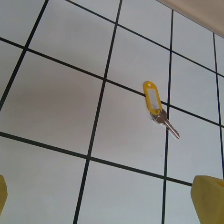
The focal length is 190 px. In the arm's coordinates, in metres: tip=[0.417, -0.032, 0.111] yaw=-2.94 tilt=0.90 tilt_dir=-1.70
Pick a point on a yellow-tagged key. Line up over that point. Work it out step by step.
Yellow-tagged key: at (154, 102)
Going straight down, the gripper lands at: (58, 186)
Gap right in the image ≈ 0.121 m
Gap up in the image ≈ 0.108 m
Image right, in the arm's axes = (cos(yaw), sin(yaw)) = (cos(-2.94), sin(-2.94)) = (-0.980, -0.200)
Image up, in the arm's axes = (-sin(yaw), cos(yaw)) = (0.200, -0.980)
Move = gap right × image right + gap up × image up = 0.121 × (-0.980, -0.200) + 0.108 × (0.200, -0.980) = (-0.097, -0.130) m
Goal = tip + move = (0.417, -0.032) + (-0.097, -0.130) = (0.320, -0.162) m
Distance to move = √((-0.097)² + (-0.130)²) = 0.162 m
Lined up to begin with (within 0.02 m)? 0.162 ≥ 0.02, so no
